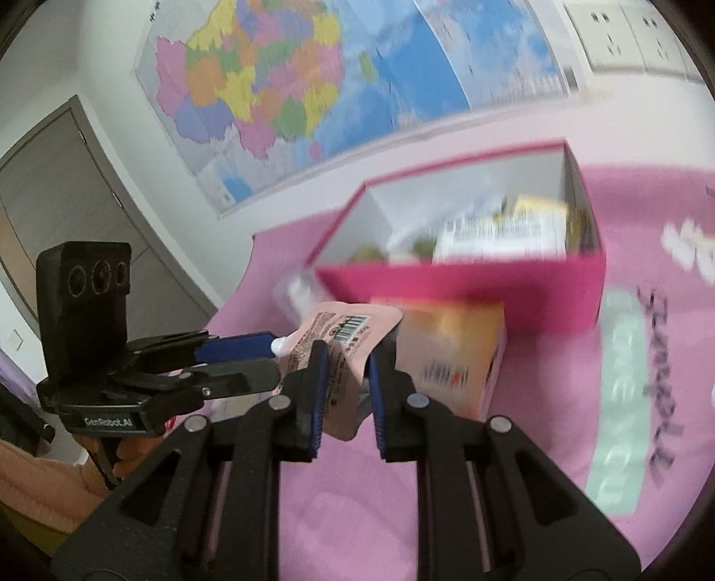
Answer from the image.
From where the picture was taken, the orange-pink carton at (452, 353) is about 17 centimetres away.
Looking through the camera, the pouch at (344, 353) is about 12 centimetres away.
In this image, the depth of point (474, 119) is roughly 28 centimetres.
